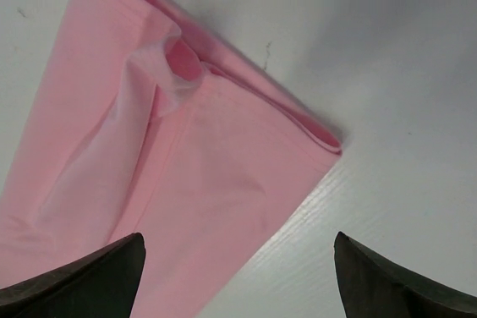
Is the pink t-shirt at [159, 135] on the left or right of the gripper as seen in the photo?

left

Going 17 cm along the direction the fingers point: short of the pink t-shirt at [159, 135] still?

No.

